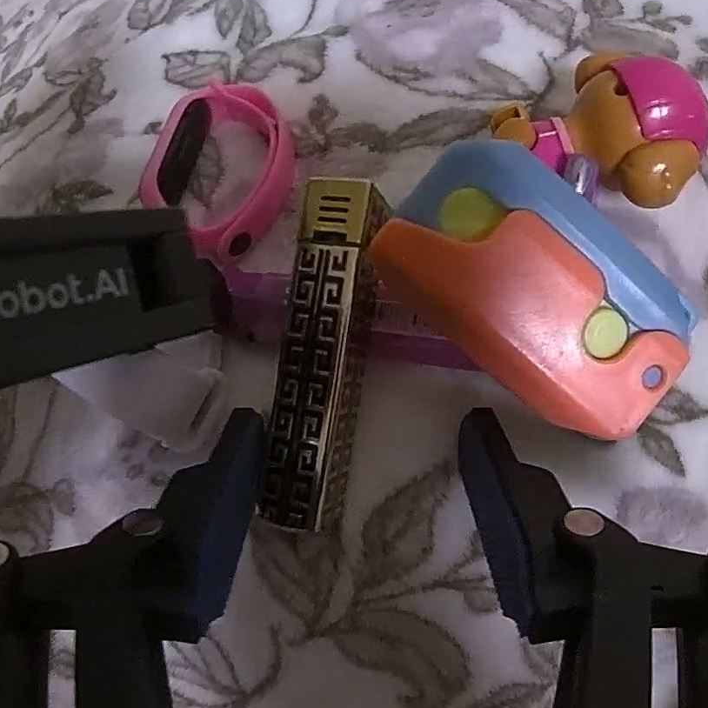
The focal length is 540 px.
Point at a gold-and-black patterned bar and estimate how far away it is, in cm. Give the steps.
Pixel: (316, 364)
Edges: (295, 529), (350, 179)
Apparent span = √((350 − 295)² + (529 − 179)²) = 354 px
Real span ≈ 7.9 cm
Distance from the camera = focal length × real span ÷ apparent span = 540 × 7.9 ÷ 354 = 12.1 cm
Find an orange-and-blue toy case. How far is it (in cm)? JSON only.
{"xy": [537, 295], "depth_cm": 10.0}
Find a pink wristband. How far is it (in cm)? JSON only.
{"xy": [217, 177], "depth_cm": 18.1}
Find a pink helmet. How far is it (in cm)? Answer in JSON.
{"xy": [644, 121], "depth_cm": 11.1}
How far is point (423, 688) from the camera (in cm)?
10.0
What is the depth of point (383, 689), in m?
0.101
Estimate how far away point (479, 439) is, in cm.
10.3
